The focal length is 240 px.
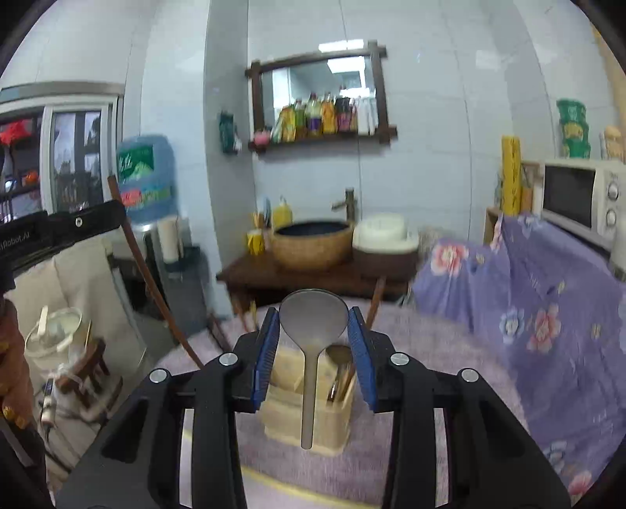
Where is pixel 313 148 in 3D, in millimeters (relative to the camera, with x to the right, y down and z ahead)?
(-1, -541, 1172)

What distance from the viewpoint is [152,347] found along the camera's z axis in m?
1.024

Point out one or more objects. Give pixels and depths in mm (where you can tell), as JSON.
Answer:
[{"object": "grey metal spoon", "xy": [313, 317], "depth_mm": 128}, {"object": "floral cloth", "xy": [540, 290]}, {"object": "purple fuzzy cloth", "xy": [430, 345], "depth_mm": 470}]

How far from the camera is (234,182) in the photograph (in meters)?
1.122

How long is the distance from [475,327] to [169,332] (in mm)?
1232

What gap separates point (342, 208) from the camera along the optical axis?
122.6 centimetres

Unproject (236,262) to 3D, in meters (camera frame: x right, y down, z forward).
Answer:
(-0.375, 0.047, 1.134)

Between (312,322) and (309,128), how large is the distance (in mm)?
1135

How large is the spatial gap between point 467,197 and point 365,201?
553 millimetres

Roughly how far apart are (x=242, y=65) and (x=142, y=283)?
1292 mm

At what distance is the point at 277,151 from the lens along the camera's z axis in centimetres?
122.1

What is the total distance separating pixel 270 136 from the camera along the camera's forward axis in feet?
3.682

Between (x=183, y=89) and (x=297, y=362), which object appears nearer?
(x=297, y=362)

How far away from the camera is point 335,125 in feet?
3.343

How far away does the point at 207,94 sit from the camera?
83.4cm

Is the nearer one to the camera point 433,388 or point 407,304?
point 433,388

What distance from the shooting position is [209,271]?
3.578 feet

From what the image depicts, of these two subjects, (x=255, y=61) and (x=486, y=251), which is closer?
(x=486, y=251)
